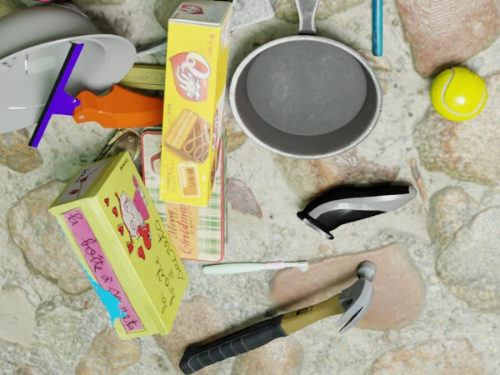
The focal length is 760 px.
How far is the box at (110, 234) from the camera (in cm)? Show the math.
Edge pixels: (81, 167), (165, 334)
Physical size ~ 24.8 cm
Apparent size = sqrt((165 - 81)**2 + (334 - 167)**2) = 187 px
Distance = focal length * physical size / apparent size = 760 * 24.8 / 187 = 100.8 cm
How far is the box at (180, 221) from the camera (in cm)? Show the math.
Edge pixels: (222, 135), (222, 258)
Physical size ~ 17.2 cm
Apparent size = 258 - 135 = 123 px
Distance = focal length * physical size / apparent size = 760 * 17.2 / 123 = 106.3 cm
